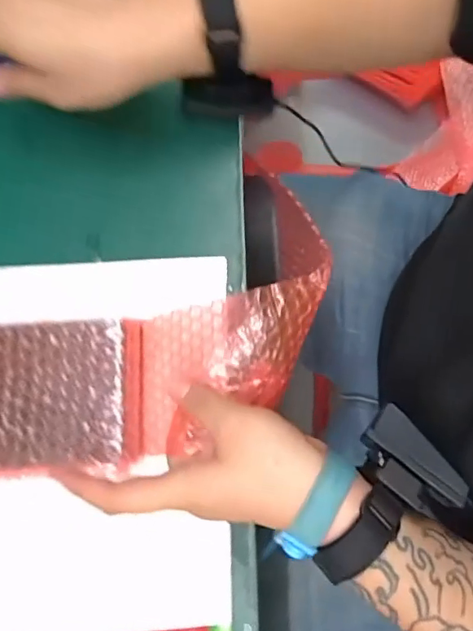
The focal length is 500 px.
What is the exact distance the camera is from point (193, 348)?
1.145 ft

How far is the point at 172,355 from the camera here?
1.185 feet

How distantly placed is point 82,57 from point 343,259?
0.963 ft

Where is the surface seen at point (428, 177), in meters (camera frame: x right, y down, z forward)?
(0.408, -0.290, 0.981)

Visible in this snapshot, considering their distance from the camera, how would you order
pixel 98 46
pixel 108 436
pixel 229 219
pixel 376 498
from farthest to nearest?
pixel 229 219 → pixel 108 436 → pixel 98 46 → pixel 376 498

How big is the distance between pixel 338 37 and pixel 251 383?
0.25 meters

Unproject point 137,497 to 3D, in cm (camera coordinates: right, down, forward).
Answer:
(-5.2, 10.4, 31.0)

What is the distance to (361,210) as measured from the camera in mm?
481

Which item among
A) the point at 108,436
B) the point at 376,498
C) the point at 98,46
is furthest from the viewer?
the point at 108,436

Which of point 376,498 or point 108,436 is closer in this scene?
point 376,498

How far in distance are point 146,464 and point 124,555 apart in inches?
3.92

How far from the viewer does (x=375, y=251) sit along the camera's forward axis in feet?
1.57

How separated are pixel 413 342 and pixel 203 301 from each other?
0.517 ft

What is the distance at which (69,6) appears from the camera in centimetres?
32.1

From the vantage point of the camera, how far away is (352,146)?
1151 mm

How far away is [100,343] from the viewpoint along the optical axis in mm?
367

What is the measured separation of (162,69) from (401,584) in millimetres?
346

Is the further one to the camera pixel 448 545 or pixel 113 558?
pixel 113 558

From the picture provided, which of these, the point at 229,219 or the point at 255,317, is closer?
the point at 255,317

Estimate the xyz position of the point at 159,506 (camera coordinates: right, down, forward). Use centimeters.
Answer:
(-3.9, 10.9, 30.8)

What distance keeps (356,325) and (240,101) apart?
250mm

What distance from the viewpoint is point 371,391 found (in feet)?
1.60

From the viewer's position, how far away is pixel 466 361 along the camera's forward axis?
282 millimetres
